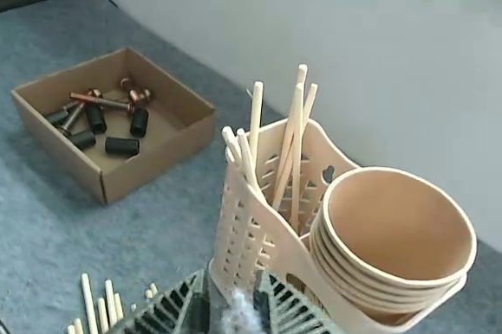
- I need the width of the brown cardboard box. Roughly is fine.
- 0.16 m
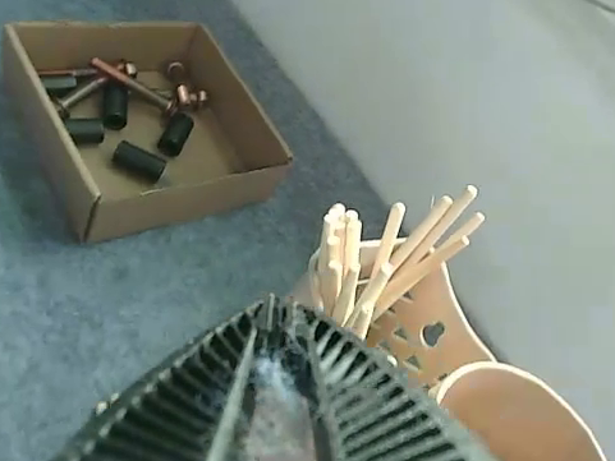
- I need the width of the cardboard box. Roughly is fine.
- 0.16 m
